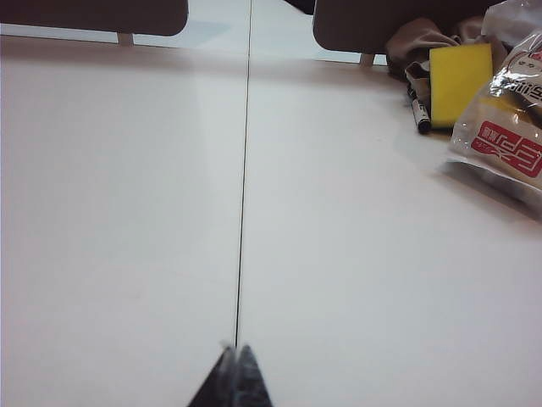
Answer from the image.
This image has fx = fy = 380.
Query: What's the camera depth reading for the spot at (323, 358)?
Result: 22.4 cm
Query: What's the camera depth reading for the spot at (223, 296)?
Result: 25.2 cm
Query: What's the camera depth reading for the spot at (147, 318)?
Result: 23.4 cm
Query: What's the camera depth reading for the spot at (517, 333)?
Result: 25.3 cm
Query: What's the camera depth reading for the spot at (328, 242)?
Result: 30.5 cm
